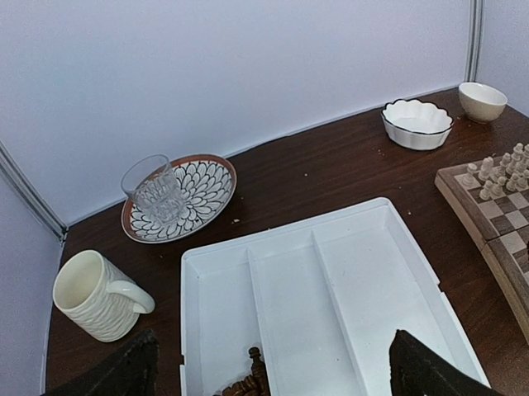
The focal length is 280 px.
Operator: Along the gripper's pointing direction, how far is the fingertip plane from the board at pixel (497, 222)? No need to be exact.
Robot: 0.19 m
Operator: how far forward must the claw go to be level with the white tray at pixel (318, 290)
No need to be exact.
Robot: 0.17 m
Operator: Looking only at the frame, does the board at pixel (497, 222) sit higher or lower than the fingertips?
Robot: higher
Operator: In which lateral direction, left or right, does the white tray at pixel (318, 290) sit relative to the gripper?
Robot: right
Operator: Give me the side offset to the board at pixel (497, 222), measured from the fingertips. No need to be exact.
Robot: right 0.29 m
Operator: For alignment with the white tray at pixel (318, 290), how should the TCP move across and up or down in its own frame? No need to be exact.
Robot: right 0.05 m, then down 0.13 m
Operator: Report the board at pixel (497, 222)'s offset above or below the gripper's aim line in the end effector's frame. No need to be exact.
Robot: down 0.05 m
